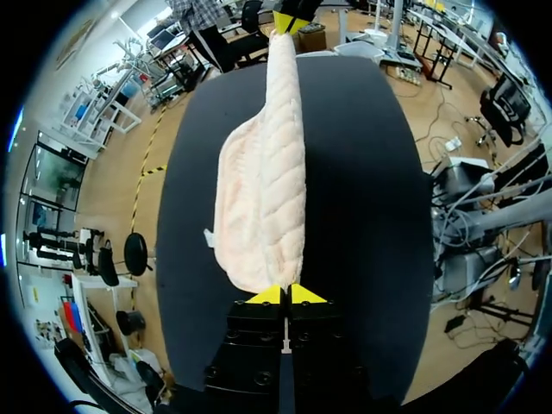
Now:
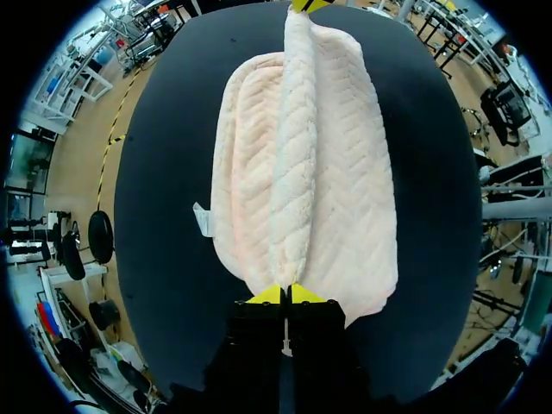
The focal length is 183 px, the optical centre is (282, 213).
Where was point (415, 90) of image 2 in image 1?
[354, 132]
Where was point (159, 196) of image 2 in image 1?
[186, 224]
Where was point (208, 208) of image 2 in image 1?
[212, 231]
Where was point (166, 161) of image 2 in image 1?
[189, 204]
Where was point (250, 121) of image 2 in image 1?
[231, 183]
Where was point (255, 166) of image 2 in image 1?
[233, 209]
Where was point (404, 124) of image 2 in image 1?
[334, 167]
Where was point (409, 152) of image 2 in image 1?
[335, 188]
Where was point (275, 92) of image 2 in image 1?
[245, 162]
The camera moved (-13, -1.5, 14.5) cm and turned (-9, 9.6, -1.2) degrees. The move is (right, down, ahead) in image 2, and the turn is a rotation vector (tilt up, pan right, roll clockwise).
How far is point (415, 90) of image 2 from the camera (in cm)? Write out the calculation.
Match in image 1: (354, 132)
Lens distortion: too large to triangulate
Depth ≈ 20.4 cm
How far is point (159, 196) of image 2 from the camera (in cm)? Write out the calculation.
Match in image 1: (186, 224)
Lens distortion: too large to triangulate
Depth ≈ 20.6 cm
